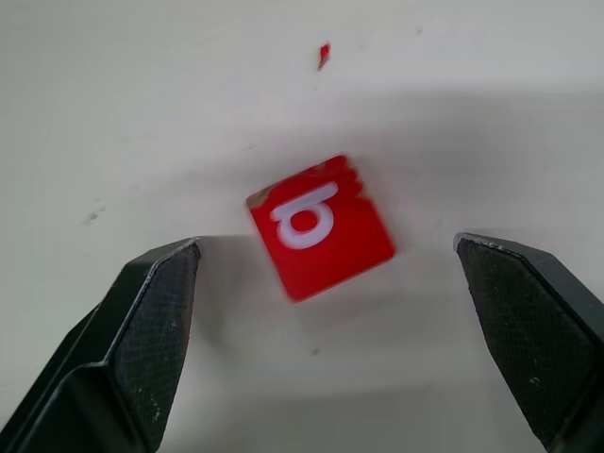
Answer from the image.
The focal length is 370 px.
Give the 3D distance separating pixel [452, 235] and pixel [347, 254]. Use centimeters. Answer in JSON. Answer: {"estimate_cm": 3.3}
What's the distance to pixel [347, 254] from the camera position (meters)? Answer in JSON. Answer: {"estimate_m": 0.099}
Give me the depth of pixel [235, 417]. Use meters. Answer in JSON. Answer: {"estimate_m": 0.097}
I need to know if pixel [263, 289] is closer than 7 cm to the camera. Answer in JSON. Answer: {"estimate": false}
